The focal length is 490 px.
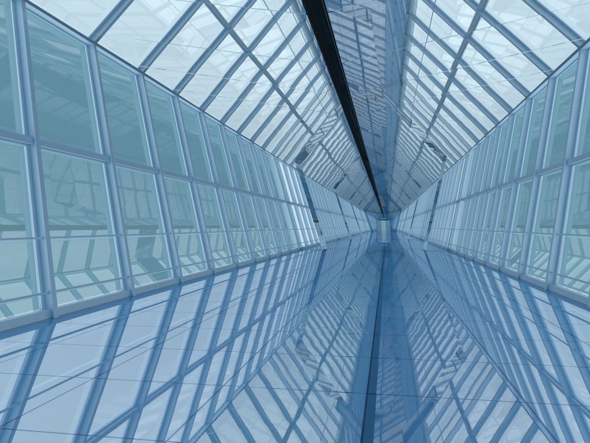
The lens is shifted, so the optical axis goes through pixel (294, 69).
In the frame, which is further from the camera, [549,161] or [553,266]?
[549,161]

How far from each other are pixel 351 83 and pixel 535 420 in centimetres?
642

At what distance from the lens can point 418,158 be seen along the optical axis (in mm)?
22137

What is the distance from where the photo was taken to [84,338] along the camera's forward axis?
4.91 meters

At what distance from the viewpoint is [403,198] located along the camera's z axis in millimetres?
54796

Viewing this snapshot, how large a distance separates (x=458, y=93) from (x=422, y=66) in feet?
10.1

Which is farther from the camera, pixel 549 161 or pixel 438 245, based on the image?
pixel 549 161

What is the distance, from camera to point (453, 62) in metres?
8.96

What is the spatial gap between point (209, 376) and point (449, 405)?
1739mm

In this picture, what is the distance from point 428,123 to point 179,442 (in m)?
12.6

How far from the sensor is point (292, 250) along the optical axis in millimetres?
21672

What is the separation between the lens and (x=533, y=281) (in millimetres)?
9538

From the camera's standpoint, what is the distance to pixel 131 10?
7.14 meters

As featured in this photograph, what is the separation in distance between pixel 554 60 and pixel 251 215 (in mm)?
23941

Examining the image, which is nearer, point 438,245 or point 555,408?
point 555,408

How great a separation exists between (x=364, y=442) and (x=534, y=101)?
30.3m

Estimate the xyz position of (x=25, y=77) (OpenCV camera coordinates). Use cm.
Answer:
(-397, 11, 718)

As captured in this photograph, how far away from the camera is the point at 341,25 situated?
251 inches

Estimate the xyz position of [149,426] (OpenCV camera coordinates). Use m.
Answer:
(-0.82, 2.02, 2.76)

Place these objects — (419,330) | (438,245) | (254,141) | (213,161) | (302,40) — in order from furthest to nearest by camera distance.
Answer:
(438,245)
(254,141)
(213,161)
(302,40)
(419,330)

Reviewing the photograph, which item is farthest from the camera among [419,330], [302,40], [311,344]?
[302,40]

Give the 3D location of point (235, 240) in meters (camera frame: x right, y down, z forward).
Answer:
(-3.46, 10.00, 28.57)

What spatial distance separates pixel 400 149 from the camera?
18186 millimetres
